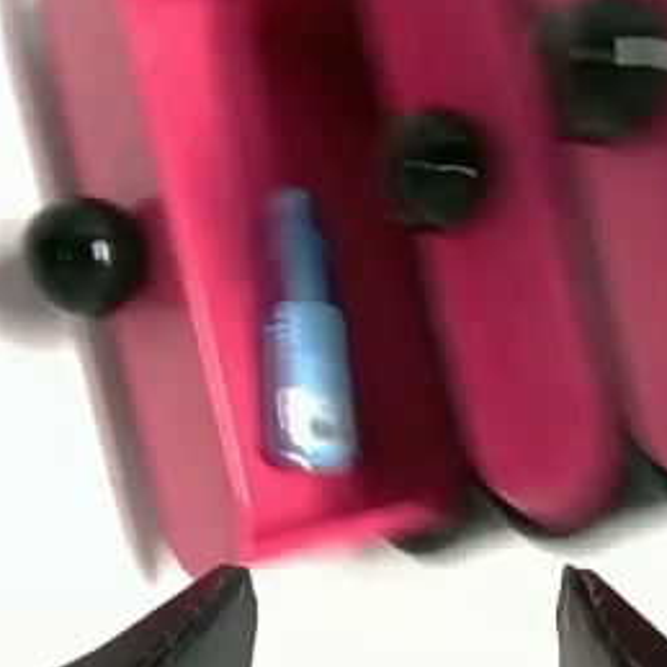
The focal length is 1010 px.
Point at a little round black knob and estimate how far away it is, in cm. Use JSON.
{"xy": [436, 150], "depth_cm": 23.7}
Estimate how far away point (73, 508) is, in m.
0.275
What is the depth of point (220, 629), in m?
0.130
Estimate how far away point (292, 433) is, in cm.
28.7
